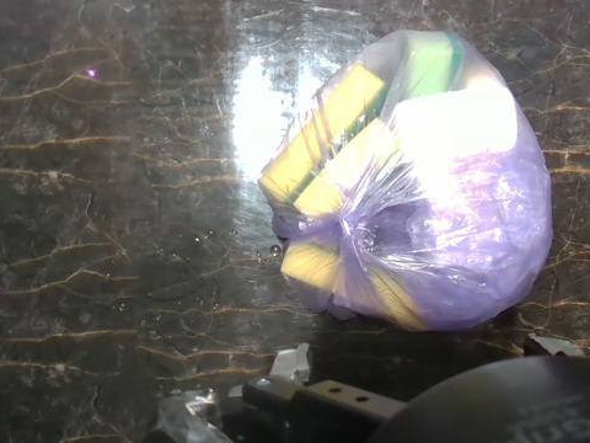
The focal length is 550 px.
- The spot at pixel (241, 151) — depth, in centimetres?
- about 42.7 cm
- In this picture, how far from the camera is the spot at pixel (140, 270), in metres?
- about 0.431 m
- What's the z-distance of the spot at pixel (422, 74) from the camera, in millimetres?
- about 318 mm
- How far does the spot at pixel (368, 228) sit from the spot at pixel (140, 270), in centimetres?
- about 20.2 cm
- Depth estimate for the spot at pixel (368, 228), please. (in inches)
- about 12.3 in
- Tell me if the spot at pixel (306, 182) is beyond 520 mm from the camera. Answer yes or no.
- no
